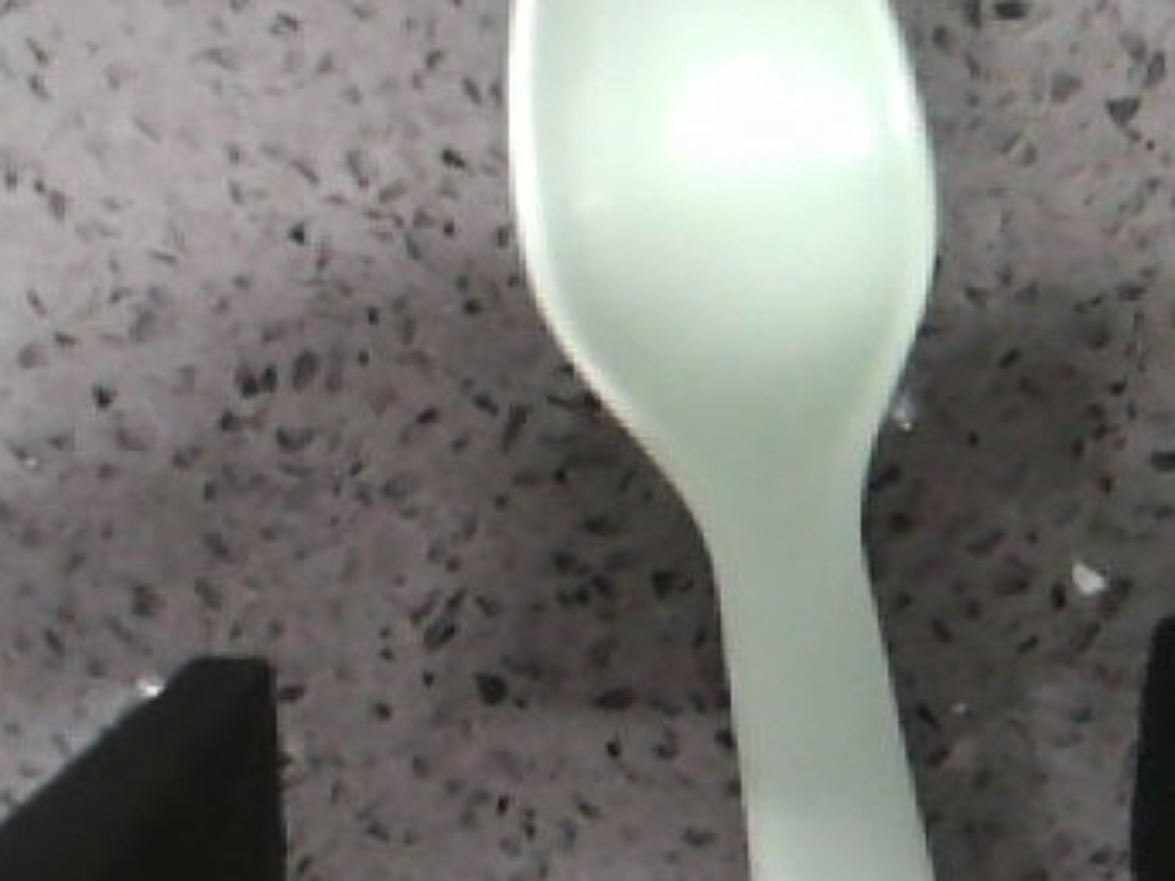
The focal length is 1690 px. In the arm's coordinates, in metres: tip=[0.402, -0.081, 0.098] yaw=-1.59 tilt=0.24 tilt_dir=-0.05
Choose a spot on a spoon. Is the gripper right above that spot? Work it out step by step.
Spoon: pixel (715, 121)
Going straight down, the gripper lands at: (693, 611)
Gap right in the image ≈ 0.001 m
Gap up in the image ≈ 0.043 m
Image right, in the arm's axes = (cos(yaw), sin(yaw)) = (cos(-1.59), sin(-1.59)) = (-0.019, -1.000)
Image up, in the arm's axes = (-sin(yaw), cos(yaw)) = (1.000, -0.019)
Move = gap right * image right + gap up * image up = 0.001 * (-0.019, -1.000) + 0.043 * (1.000, -0.019) = (0.043, -0.002) m
Goal = tip + move = (0.402, -0.081) + (0.043, -0.002) = (0.445, -0.083) m
Distance to move = sqrt(0.043^2 + (-0.002)^2) = 0.043 m
Lined up (within 0.02 m)? 0.043 >= 0.02, so no
